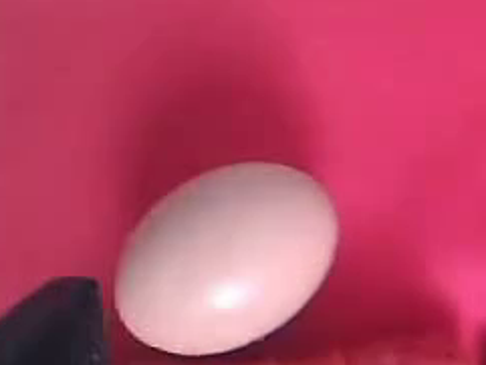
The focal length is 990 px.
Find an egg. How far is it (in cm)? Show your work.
Pixel: (234, 251)
Opposite edges: (118, 312), (331, 205)
Span in pixels = sqrt((331 - 118)**2 + (312 - 205)**2) = 238 px
Real span ~ 5.7 cm
Depth = focal length * real span / span in pixels = 990 * 5.7 / 238 = 23.7 cm
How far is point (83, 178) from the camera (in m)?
0.278
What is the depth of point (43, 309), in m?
0.105
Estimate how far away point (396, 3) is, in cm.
29.2
